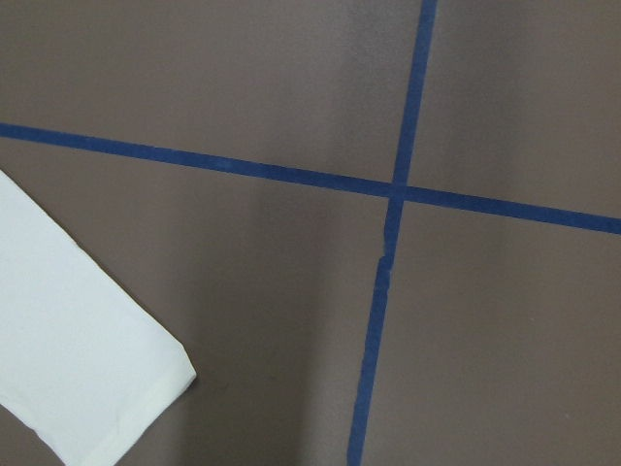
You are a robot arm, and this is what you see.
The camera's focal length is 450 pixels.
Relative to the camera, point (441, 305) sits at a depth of 299 mm.
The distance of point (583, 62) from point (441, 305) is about 184 mm.
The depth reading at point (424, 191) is 300 mm.
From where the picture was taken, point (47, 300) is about 319 mm away.
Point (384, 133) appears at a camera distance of 303 mm.
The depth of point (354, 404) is 303 mm.
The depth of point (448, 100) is 300 mm.
